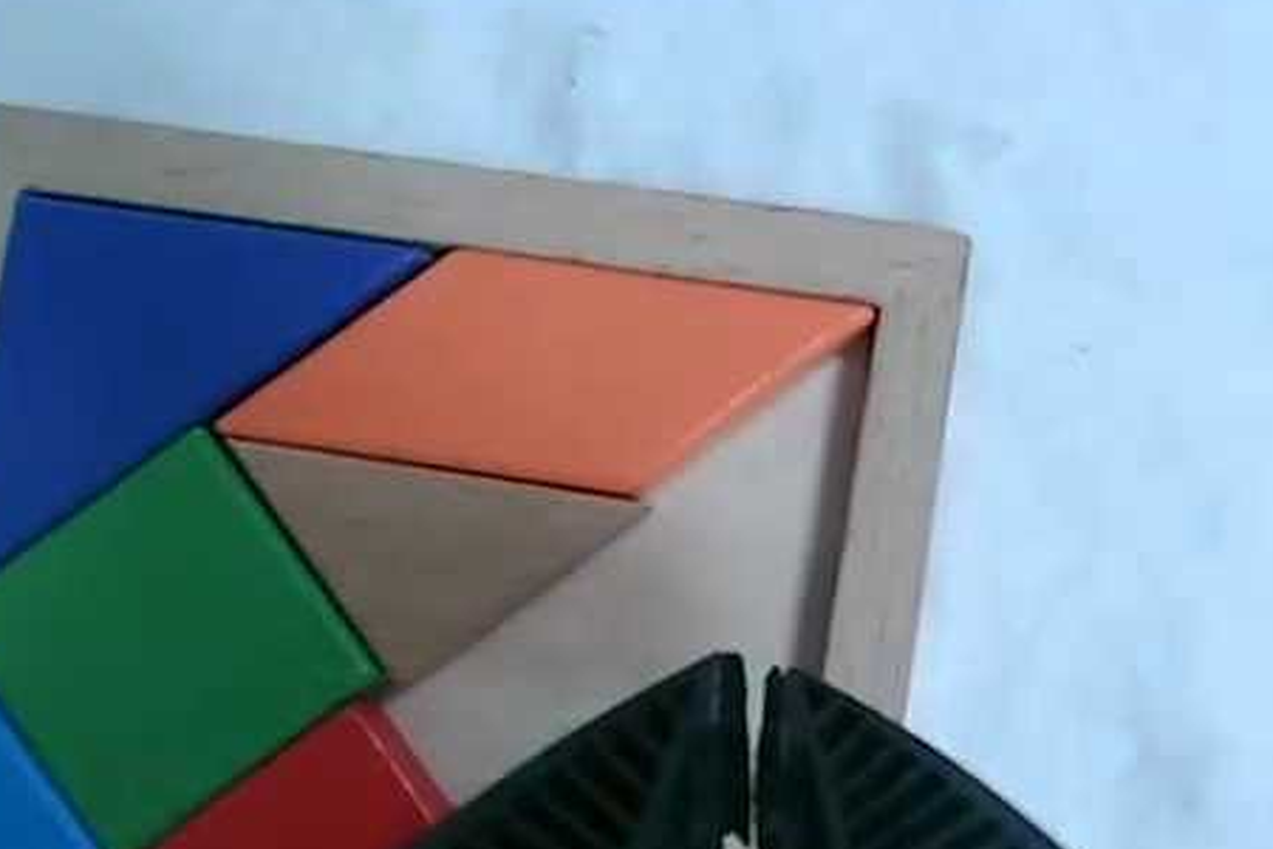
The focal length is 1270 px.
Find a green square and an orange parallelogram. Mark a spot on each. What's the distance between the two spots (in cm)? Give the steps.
Green square: at (157, 632), depth ≈ 14.7 cm
Orange parallelogram: at (550, 349), depth ≈ 15.3 cm
Offset across the image ≈ 5.5 cm
Depth offset = 15.3 - 14.7 = 0.6 cm
Distance = √(offset across the image² + depth offset²) = √(5.5² + 0.6²) = 5.5 cm
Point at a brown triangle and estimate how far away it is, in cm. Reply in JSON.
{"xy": [439, 550], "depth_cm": 15.0}
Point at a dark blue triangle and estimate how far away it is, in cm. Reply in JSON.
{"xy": [157, 338], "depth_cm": 15.3}
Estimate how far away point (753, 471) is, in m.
0.156
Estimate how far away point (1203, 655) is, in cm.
15.9
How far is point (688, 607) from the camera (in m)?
0.154
